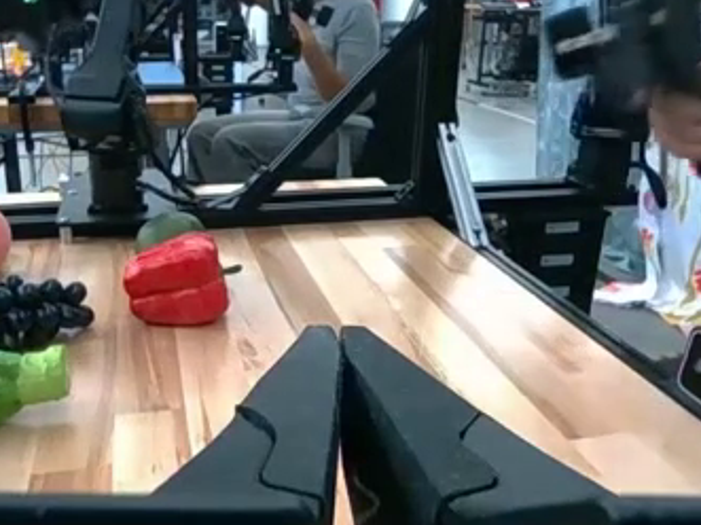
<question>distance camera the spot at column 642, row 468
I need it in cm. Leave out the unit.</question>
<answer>41.1</answer>
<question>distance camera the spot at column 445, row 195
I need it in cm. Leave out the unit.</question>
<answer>81.0</answer>
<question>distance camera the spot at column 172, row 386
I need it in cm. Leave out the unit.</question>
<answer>45.5</answer>
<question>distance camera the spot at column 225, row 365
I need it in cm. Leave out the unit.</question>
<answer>48.6</answer>
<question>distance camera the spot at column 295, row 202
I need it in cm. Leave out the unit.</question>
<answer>80.6</answer>
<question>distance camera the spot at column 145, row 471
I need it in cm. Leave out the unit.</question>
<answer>37.6</answer>
